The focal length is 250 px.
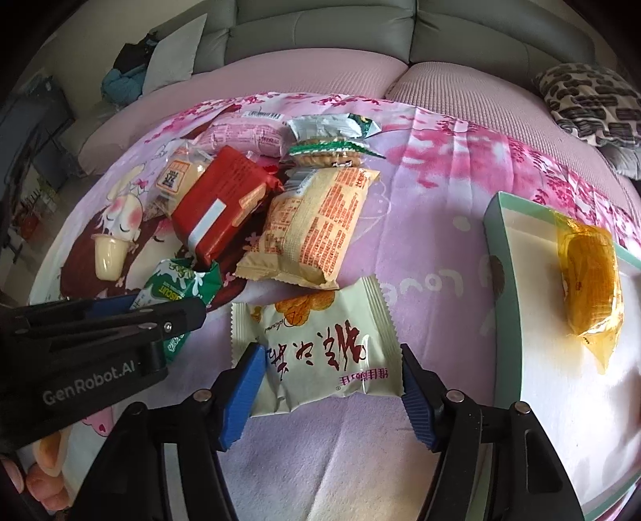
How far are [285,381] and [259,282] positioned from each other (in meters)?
0.067

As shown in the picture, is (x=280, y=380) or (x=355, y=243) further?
(x=355, y=243)

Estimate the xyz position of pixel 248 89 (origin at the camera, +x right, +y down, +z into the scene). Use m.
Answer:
(-0.152, -0.386, 0.364)

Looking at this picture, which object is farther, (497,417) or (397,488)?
(397,488)

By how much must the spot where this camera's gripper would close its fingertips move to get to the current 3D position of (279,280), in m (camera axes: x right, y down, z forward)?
(-0.026, -0.038, 0.006)

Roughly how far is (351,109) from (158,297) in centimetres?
28.2

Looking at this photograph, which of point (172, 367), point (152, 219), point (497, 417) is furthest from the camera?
point (152, 219)

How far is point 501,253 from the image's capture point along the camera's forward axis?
0.386 feet

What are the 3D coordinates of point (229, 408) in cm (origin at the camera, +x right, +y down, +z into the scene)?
(-3.1, 4.1, 6.9)

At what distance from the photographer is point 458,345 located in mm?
118

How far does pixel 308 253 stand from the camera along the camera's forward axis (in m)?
0.124

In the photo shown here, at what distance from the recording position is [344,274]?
14.5cm

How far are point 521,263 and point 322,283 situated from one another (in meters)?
0.142

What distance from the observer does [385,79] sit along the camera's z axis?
416 mm

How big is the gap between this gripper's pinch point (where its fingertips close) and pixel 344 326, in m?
0.032

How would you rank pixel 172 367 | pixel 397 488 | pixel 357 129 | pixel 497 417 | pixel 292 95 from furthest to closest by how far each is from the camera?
pixel 292 95 > pixel 357 129 > pixel 172 367 > pixel 397 488 > pixel 497 417

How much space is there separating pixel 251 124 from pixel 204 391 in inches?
8.71

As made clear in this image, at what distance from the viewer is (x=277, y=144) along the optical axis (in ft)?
0.641

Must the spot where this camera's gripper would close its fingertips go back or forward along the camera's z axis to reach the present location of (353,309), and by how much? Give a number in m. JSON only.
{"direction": "back", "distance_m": 0.022}

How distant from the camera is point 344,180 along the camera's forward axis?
0.483ft

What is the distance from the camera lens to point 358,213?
150 mm

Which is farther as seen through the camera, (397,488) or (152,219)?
(152,219)

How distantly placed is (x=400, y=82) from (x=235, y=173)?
0.482 m

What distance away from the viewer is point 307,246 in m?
0.124

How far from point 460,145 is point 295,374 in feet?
0.855

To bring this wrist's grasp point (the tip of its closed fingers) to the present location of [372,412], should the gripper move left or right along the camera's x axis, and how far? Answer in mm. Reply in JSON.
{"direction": "right", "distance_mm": 22}

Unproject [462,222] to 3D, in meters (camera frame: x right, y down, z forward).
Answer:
(0.100, -0.044, 0.155)
